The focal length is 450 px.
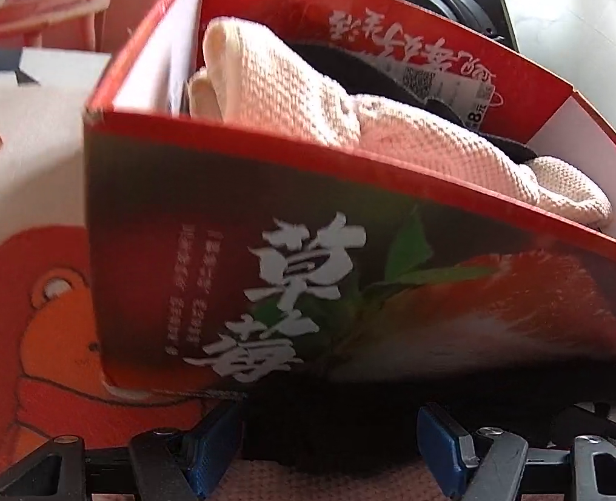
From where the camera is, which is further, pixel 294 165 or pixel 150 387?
pixel 150 387

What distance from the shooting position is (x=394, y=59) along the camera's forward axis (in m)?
0.300

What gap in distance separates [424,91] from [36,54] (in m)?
0.352

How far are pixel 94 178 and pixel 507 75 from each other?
1.054 ft

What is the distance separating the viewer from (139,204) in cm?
9.9

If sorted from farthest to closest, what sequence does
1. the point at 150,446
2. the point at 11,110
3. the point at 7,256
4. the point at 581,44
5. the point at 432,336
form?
1. the point at 581,44
2. the point at 11,110
3. the point at 7,256
4. the point at 432,336
5. the point at 150,446

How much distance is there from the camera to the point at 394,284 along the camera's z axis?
0.128 m

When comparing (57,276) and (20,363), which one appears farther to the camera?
(57,276)

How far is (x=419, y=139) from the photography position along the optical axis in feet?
0.626

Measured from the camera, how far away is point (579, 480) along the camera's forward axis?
2.55 inches

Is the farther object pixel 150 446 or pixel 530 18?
pixel 530 18

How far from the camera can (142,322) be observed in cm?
13.3

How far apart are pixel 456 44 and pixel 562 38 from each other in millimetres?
1017

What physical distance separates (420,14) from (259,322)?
0.825ft

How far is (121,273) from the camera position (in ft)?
0.380

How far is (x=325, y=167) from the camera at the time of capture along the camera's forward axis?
0.097 metres

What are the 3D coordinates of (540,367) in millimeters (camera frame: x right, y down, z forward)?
(103, 50, 176)

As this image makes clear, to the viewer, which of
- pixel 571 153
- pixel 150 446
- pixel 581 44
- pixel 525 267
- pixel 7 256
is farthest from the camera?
pixel 581 44

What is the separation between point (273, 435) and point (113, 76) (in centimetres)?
13.1

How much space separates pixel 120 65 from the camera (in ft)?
0.332

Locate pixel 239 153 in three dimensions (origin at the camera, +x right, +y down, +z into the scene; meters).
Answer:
(-0.014, -0.020, 0.093)

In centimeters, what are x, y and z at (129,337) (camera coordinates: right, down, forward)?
(-5.9, 2.8, 13.9)

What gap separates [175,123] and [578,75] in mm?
1261
